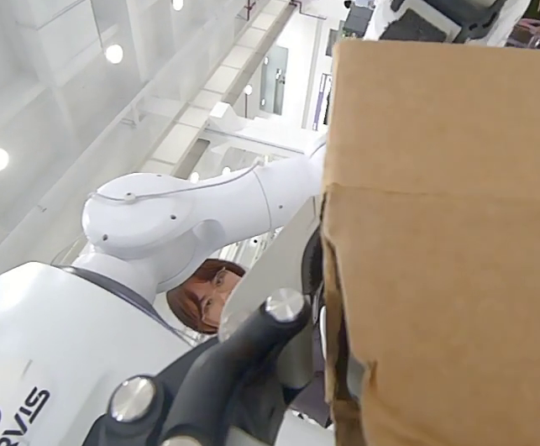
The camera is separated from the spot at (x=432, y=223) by 6.0 cm.
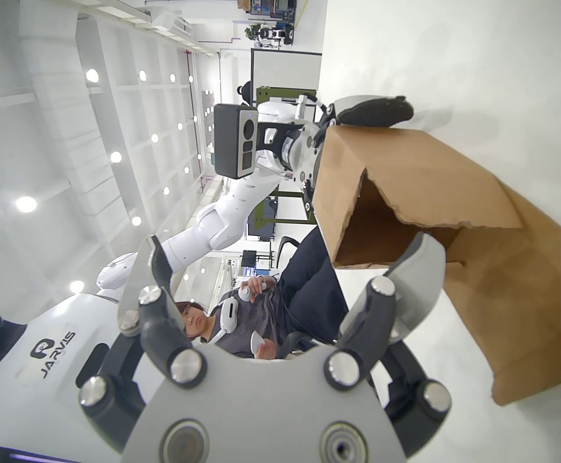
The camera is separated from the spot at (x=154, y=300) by 7.5 cm.
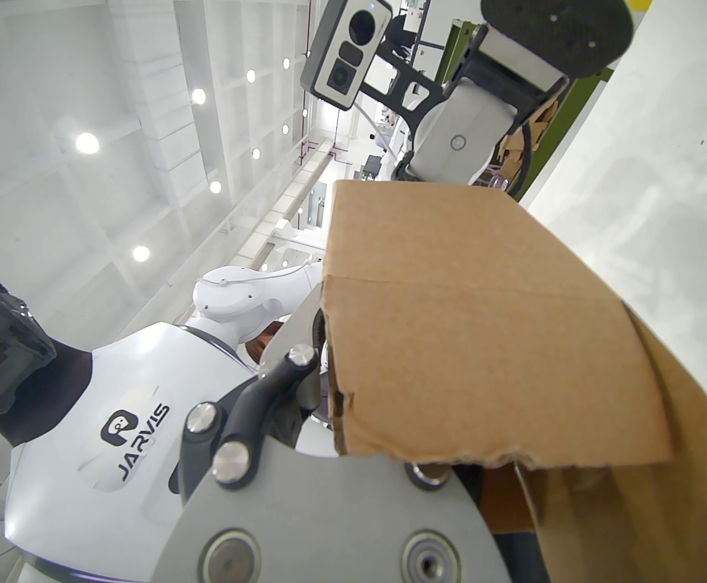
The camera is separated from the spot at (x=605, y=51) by 8.4 cm.
